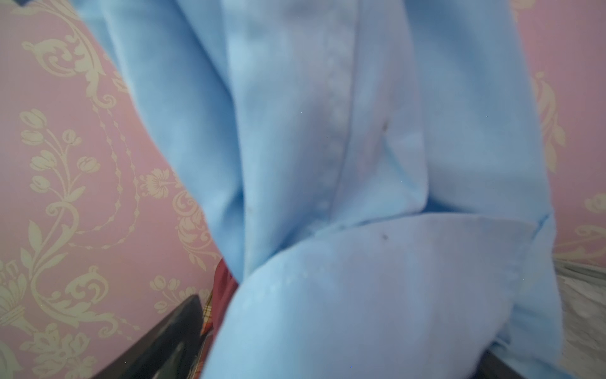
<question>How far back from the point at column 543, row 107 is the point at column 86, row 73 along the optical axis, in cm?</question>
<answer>It's 12 cm farther away.</answer>
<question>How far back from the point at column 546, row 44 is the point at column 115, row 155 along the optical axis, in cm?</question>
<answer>It's 15 cm farther away.</answer>
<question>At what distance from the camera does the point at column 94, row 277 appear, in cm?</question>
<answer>That's 34 cm.</answer>
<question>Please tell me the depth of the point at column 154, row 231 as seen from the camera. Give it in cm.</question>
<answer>The depth is 37 cm.</answer>
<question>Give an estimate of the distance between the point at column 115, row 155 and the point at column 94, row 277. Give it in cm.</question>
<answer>I get 18 cm.</answer>
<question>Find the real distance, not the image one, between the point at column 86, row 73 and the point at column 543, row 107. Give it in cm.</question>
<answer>About 58 cm, straight-line.</answer>
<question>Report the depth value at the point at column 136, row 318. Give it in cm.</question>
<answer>36 cm.</answer>
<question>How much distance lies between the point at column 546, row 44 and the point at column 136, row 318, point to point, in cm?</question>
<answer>~62 cm</answer>
